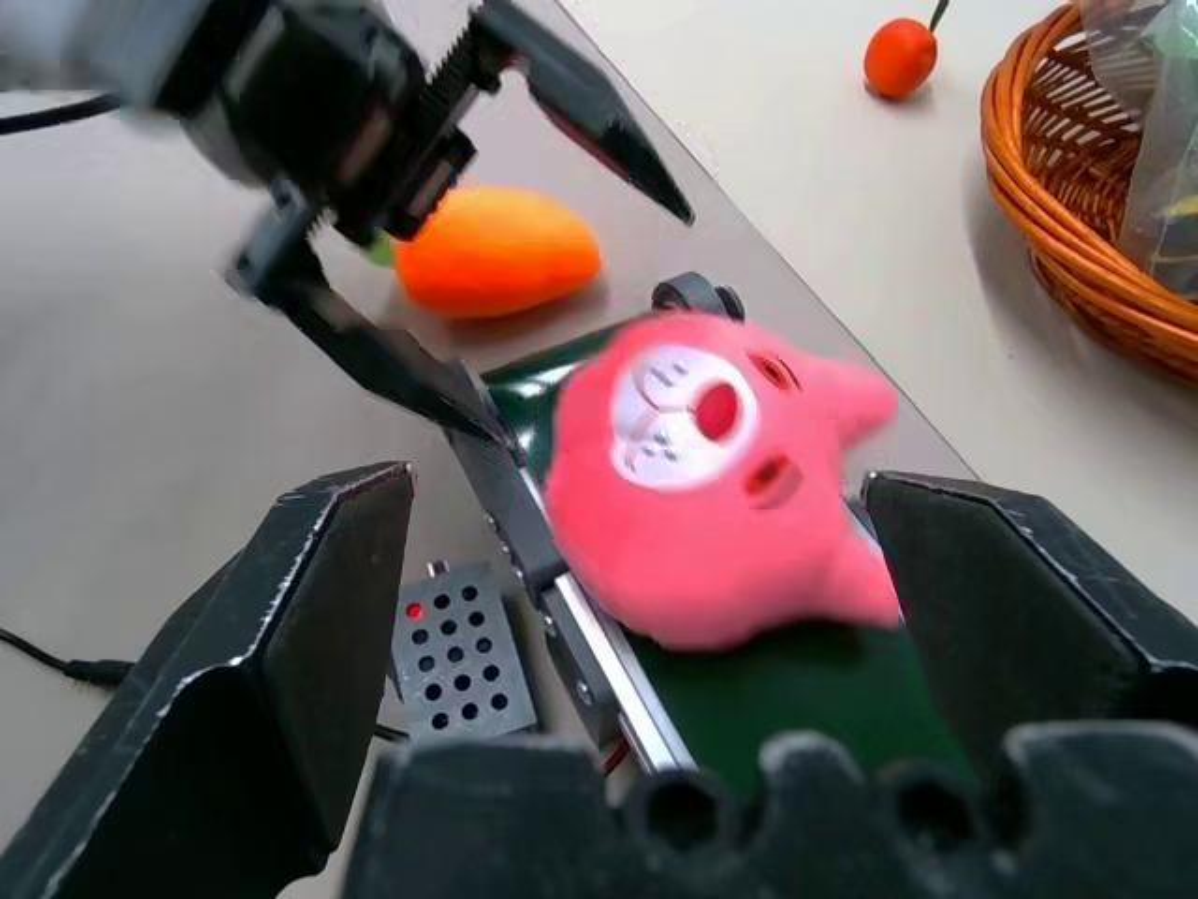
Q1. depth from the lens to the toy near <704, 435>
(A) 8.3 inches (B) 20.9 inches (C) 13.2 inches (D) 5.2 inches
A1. A

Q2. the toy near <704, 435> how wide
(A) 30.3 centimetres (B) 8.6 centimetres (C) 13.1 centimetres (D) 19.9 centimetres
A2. B

